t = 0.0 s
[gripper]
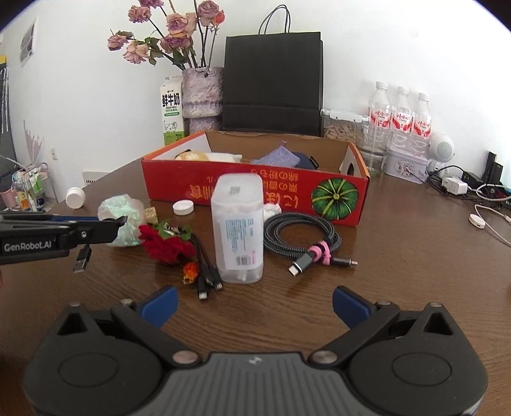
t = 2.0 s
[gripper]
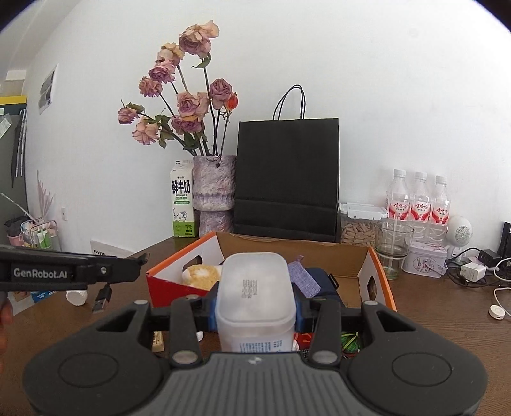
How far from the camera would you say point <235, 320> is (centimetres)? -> 9.2cm
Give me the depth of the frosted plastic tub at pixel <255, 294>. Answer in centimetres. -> 10.6cm
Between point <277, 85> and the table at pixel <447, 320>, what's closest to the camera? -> the table at pixel <447, 320>
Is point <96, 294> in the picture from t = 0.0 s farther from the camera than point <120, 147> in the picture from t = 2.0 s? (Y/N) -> N
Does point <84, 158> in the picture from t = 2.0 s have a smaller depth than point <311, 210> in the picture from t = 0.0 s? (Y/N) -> N
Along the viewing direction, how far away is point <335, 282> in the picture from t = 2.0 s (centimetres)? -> 34.0cm
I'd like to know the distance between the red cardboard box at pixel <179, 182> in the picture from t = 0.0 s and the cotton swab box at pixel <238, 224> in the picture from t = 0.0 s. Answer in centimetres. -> 18.8cm
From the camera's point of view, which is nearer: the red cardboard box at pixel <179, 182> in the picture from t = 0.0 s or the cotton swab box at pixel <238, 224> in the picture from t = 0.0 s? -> the cotton swab box
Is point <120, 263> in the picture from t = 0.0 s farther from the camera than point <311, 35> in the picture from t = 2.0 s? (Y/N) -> N
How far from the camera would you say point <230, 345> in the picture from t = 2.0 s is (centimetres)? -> 9.4cm
